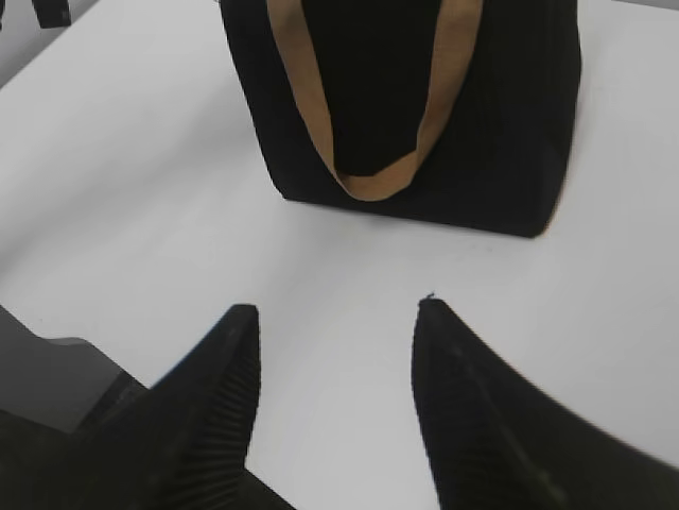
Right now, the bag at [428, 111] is 0.258 m from the gripper tips.
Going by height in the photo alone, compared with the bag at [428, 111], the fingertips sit lower.
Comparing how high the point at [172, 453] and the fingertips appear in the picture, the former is lower.
